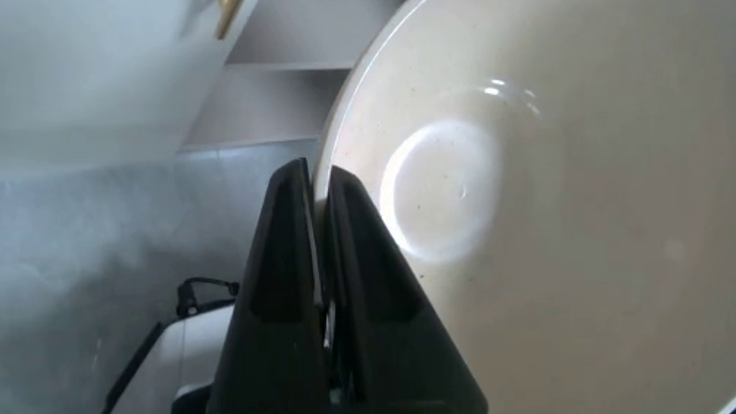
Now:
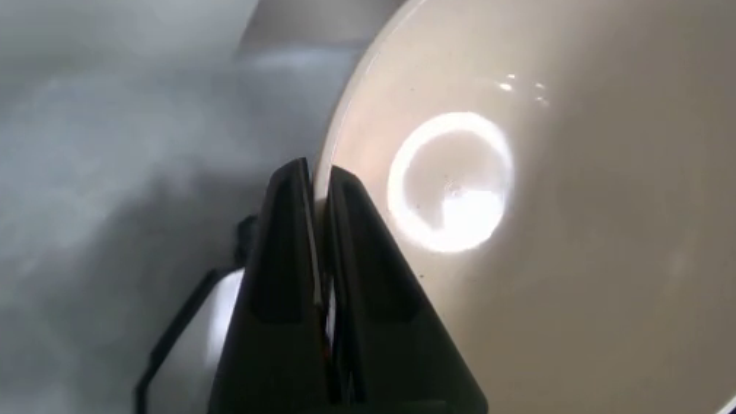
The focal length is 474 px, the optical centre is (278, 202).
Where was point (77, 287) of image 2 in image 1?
[37, 352]
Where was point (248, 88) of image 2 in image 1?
[187, 178]
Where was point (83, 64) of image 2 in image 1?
[54, 164]
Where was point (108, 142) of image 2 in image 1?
[68, 225]
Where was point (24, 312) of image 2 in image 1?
out of view
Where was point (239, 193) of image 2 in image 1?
[180, 265]
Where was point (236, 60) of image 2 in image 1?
[177, 156]
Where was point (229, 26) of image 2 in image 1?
[171, 136]
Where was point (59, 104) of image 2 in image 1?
[26, 194]
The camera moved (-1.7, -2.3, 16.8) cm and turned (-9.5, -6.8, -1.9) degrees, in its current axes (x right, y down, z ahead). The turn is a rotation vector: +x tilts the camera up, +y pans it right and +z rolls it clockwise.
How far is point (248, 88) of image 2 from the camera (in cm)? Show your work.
Match in image 1: (187, 178)
Lens distortion: small
With the camera's turn undone = (187, 178) rotated by (9.5, 6.8, 1.9) degrees = (245, 97)
Parallax in y = 97 - 88 = 9 px, too small to triangulate
Depth by eye ≈ 79.0 cm
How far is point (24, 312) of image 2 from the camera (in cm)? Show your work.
Match in image 1: out of view, so can't triangulate
Depth by eye ≈ 68.1 cm
